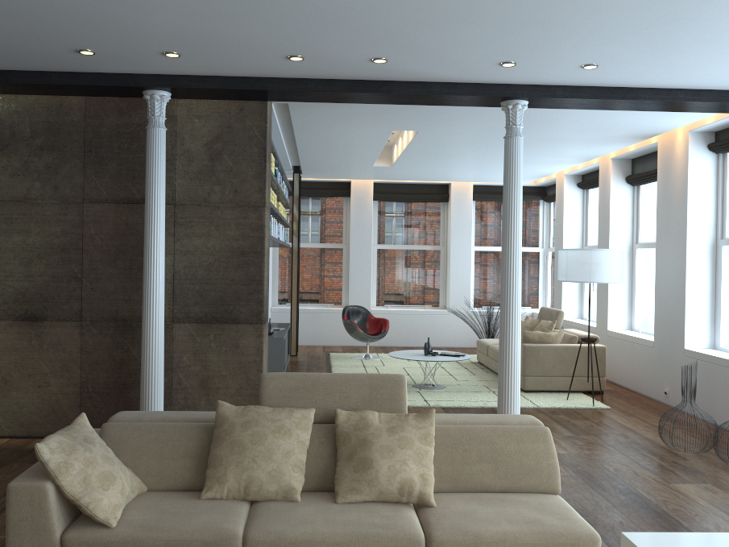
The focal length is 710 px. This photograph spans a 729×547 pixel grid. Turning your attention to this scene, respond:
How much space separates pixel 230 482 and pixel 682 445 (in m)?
4.11

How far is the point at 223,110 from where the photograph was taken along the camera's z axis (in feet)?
19.8

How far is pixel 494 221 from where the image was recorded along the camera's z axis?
1344 cm

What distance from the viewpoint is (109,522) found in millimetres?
3062

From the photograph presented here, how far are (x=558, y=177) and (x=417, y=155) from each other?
3303mm

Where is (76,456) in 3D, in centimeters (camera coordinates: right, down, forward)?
(-128, 81, 315)

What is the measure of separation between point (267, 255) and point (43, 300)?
6.29ft

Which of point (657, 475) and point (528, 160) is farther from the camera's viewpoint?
point (528, 160)

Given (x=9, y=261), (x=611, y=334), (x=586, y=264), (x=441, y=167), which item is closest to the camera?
(x=9, y=261)

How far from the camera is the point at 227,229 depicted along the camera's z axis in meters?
6.06

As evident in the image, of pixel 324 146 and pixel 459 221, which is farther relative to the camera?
pixel 459 221

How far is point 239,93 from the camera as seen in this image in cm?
577

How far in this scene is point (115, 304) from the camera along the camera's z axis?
601 cm

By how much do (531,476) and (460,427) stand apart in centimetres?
43

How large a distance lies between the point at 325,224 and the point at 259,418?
9.80 m

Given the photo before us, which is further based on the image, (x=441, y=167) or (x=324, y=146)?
(x=441, y=167)

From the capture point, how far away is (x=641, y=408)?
7.89 meters

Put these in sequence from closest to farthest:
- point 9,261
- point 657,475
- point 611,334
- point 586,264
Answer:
point 657,475 → point 9,261 → point 586,264 → point 611,334

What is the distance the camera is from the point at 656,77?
5511mm

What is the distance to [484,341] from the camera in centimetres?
1071

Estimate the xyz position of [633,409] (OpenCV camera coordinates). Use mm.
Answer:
(2900, 1467, 7795)

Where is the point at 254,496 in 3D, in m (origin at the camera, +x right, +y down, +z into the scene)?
(-0.53, 1.07, 3.43)

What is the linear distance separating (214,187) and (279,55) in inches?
57.5
